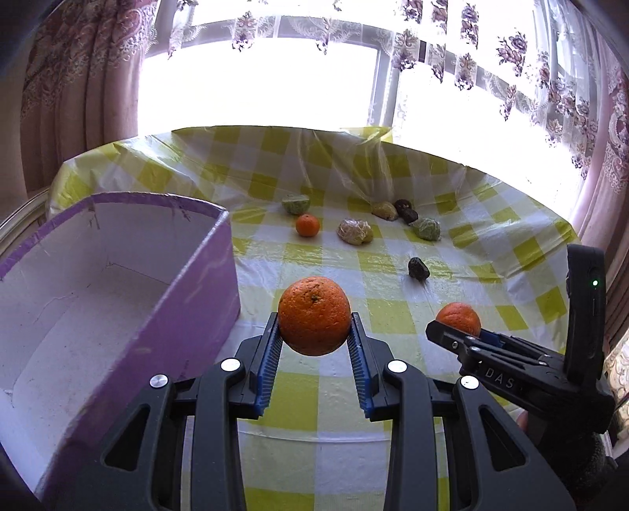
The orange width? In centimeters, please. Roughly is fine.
Just about 3 centimetres.

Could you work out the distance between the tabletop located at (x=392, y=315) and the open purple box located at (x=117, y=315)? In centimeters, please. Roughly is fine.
Estimated: 34 centimetres.

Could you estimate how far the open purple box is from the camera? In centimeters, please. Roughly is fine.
Roughly 22 centimetres from the viewpoint.

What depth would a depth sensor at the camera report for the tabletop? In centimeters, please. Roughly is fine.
Somewhere near 28 centimetres.

